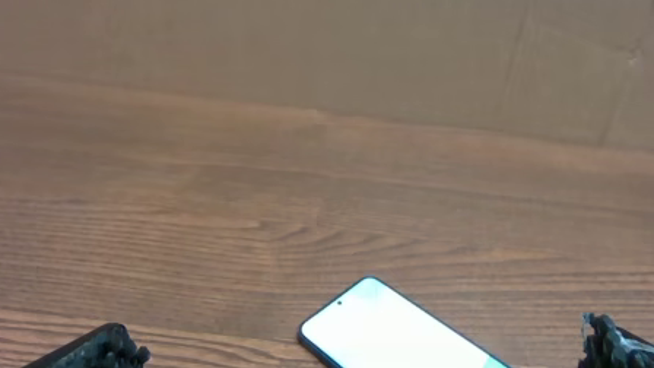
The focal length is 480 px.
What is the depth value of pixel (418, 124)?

60.8 cm

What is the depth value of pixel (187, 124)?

56.0 cm

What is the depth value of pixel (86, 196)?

42.4 cm

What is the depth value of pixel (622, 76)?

56.1 cm

